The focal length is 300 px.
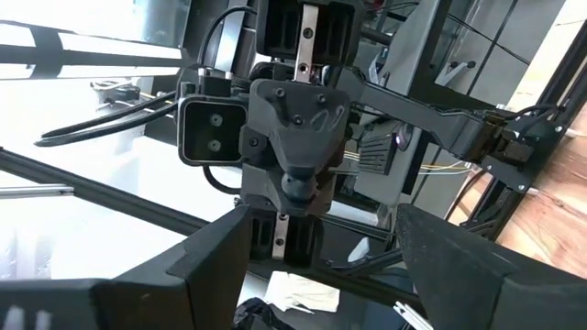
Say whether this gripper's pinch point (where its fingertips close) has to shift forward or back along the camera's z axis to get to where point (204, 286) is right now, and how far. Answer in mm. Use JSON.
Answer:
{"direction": "back", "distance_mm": 44}

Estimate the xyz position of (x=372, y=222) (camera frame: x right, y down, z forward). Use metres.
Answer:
(0.828, 0.637, 3.337)

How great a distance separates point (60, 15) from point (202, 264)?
2.81m

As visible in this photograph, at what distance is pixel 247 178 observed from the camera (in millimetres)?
183

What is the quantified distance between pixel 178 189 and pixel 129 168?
0.59m

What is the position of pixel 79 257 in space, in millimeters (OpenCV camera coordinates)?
(-2088, 867, 2780)

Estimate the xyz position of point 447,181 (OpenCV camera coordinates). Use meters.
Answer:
(1.207, 0.132, 2.410)

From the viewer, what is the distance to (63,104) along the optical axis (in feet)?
8.16

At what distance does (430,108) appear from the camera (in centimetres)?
52.0

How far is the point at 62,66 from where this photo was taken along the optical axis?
4.248 feet

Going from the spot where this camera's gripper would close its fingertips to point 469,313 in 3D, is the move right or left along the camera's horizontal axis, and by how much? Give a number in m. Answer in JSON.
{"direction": "right", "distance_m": 0.028}

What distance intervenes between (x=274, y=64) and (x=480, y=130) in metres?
0.42

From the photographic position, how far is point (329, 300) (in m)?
1.74

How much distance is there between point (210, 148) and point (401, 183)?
2.844ft

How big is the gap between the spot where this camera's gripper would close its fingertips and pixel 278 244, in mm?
94

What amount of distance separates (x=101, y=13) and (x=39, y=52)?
1615 mm

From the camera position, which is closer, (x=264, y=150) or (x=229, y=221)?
(x=229, y=221)

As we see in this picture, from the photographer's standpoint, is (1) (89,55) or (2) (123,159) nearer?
(1) (89,55)

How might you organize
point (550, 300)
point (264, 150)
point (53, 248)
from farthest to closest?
1. point (53, 248)
2. point (264, 150)
3. point (550, 300)

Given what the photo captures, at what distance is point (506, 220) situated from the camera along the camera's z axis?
1.748ft

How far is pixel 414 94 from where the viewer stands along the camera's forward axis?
38.32 inches

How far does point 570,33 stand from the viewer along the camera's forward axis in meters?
0.53

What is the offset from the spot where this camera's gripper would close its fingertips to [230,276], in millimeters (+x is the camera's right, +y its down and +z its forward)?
(-30, 12, -27)

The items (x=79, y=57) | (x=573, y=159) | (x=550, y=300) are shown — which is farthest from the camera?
(x=79, y=57)

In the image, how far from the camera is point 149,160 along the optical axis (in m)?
3.58

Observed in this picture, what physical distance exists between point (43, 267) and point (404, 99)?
3435mm
